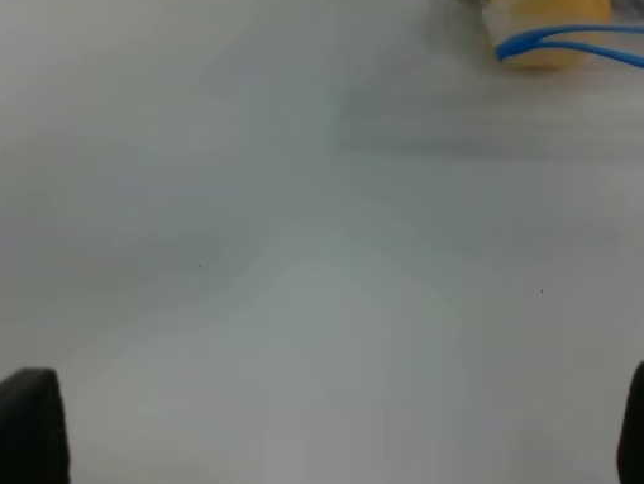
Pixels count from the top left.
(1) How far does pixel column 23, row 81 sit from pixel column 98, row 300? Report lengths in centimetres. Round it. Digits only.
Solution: 16
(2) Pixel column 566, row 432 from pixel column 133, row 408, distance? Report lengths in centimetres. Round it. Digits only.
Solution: 17
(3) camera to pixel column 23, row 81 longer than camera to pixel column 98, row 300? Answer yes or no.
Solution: yes
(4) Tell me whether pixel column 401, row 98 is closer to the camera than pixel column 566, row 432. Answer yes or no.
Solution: no
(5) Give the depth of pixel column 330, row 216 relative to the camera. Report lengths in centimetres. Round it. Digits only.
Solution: 38
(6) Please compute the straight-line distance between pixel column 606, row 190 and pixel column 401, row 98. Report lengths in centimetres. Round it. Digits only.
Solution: 12
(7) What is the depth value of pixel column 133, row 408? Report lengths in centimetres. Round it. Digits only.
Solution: 31
